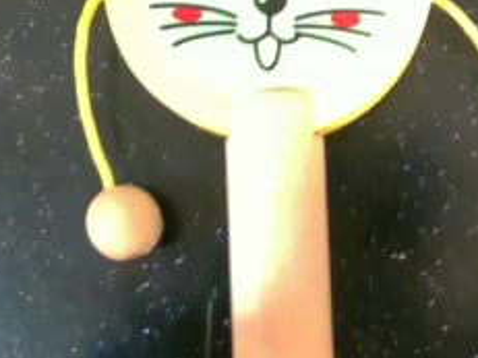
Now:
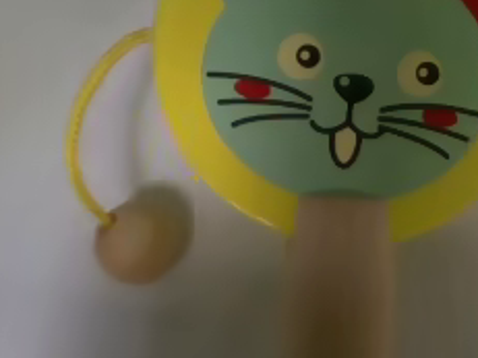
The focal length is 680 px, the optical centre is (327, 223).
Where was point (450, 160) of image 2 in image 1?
moved
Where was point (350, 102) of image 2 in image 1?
moved
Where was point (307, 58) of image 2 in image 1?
moved
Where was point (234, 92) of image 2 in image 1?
moved
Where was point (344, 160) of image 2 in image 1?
moved
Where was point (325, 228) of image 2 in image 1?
moved
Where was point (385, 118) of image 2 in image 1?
moved
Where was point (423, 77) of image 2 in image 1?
moved
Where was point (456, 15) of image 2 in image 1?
moved
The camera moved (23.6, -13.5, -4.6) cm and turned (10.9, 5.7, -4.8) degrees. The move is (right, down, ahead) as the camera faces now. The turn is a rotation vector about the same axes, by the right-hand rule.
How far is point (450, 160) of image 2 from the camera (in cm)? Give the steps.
Same point in image 1: it moved, so can't triangulate
Depth by eye ≈ 9.2 cm
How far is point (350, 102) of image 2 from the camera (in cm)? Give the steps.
Same point in image 1: it moved, so can't triangulate
Depth by eye ≈ 9.0 cm
